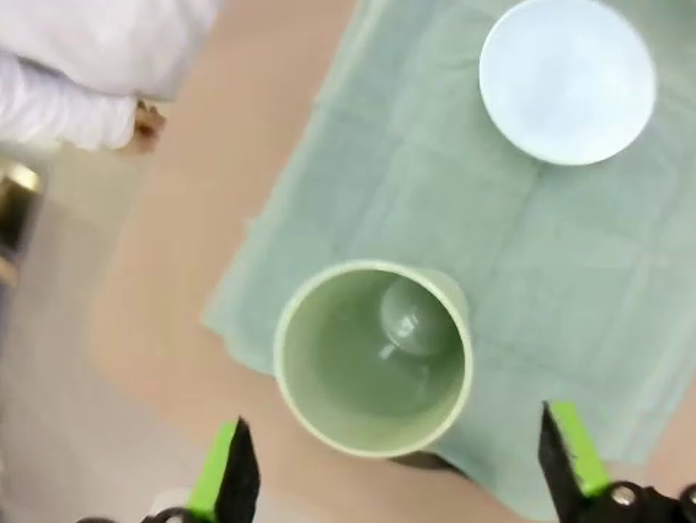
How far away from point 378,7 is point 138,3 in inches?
10.59

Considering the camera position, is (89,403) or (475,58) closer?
(475,58)

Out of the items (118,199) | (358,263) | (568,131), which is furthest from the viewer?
(118,199)

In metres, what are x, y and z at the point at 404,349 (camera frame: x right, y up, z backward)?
(0.041, -0.065, -0.384)

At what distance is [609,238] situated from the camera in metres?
0.340

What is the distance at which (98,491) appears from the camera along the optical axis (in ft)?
4.782

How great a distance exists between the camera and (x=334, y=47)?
1.307 feet

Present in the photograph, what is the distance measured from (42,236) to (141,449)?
2.403 feet

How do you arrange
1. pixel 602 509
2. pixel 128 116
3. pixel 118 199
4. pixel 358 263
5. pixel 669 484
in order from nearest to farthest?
pixel 602 509 → pixel 358 263 → pixel 669 484 → pixel 128 116 → pixel 118 199

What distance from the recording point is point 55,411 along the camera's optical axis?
1.498 meters

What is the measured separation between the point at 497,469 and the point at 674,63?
331 mm

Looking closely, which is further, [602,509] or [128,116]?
[128,116]

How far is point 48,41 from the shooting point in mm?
442

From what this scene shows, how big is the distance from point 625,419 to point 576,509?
0.282 meters

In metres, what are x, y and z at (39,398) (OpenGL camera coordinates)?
(-1.028, -0.460, -1.521)

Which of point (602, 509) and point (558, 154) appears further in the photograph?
point (558, 154)

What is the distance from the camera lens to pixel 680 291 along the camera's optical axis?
1.040 feet

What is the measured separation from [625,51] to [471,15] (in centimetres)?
12.4

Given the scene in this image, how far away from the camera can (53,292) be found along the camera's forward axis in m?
1.486

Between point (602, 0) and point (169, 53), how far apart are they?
17.50 inches

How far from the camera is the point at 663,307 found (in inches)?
12.69

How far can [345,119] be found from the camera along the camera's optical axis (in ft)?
1.249

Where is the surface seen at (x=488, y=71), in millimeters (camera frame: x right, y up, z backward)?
(88, 119, -310)
